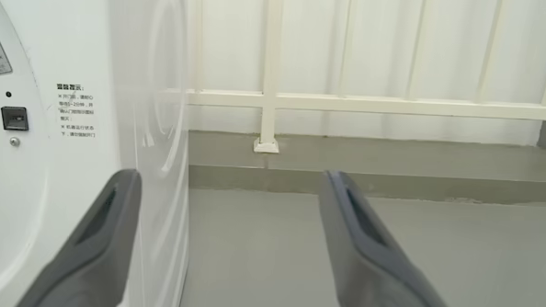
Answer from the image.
how far is the spot at pixel (431,154) from the spot at pixel (416,111) in real life
Use m.
~0.16 metres
the depth at the spot at pixel (431,154) in m?
~1.31 metres
What's the depth of the spot at pixel (385,194) in this frame in m?
~1.20 metres
Depth reading at the spot at pixel (245,151) in m?
~1.22 metres
How far does the camera sit from the spot at pixel (400,61) in m?
~1.24 metres
